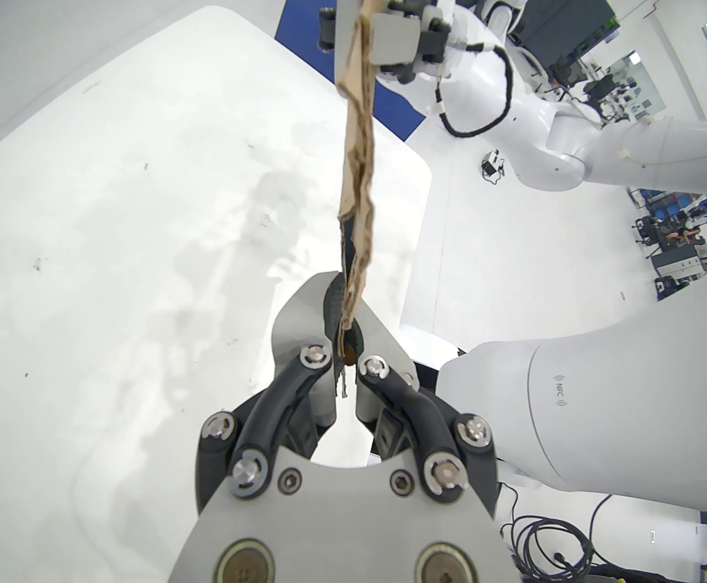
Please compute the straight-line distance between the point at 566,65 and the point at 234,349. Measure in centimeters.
623.7
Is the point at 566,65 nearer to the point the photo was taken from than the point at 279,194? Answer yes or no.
No.
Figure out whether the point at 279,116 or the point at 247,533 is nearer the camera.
point at 247,533
